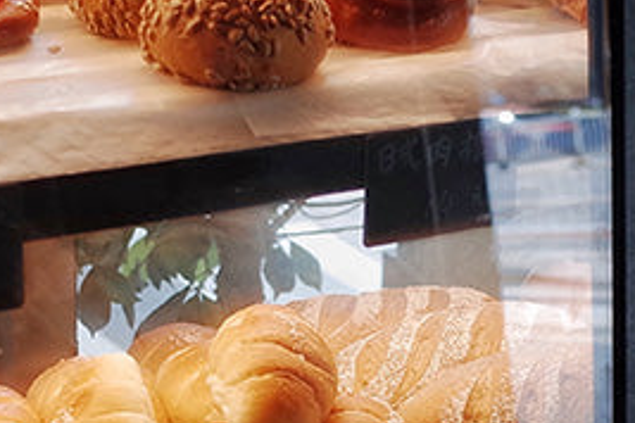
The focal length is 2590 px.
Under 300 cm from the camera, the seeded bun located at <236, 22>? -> yes
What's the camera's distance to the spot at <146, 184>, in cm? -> 125.0 cm
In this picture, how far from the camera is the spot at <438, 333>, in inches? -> 62.5 in
